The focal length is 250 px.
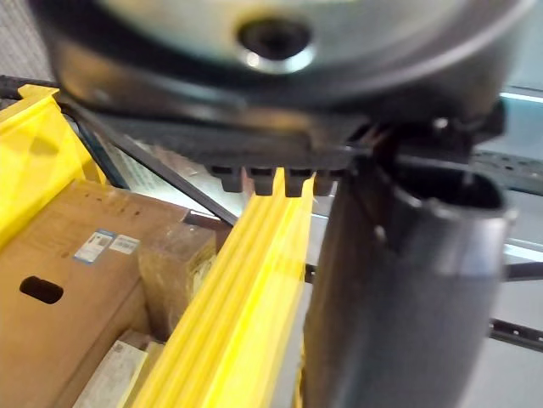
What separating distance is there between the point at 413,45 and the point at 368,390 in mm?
74

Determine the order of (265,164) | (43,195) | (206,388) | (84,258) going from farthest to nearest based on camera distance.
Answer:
(43,195) → (84,258) → (206,388) → (265,164)

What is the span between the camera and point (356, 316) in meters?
0.060

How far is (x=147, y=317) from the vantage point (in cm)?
43.0

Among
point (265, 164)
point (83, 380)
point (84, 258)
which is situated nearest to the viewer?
point (265, 164)

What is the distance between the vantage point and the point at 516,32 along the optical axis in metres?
0.038

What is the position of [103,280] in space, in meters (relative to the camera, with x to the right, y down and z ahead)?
(-0.284, 0.096, 0.399)

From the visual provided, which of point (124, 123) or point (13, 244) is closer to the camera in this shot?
point (124, 123)

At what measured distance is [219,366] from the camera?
0.180 m

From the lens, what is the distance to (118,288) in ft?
1.287

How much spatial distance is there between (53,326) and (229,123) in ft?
1.593

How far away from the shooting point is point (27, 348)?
1.149 ft

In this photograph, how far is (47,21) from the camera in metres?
0.036

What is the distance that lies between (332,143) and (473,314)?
0.047 m

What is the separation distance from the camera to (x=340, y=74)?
0.042 m

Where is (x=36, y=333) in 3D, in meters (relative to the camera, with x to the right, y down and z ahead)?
(-0.360, 0.165, 0.362)

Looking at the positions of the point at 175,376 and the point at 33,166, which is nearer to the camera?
the point at 175,376

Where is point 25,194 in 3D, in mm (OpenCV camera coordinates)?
(-511, -51, 491)

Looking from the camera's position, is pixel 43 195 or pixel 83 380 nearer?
pixel 83 380

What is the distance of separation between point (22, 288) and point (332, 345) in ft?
1.861

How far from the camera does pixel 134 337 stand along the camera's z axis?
1.224 ft

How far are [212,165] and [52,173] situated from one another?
66.6 cm

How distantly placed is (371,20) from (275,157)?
0.035 metres
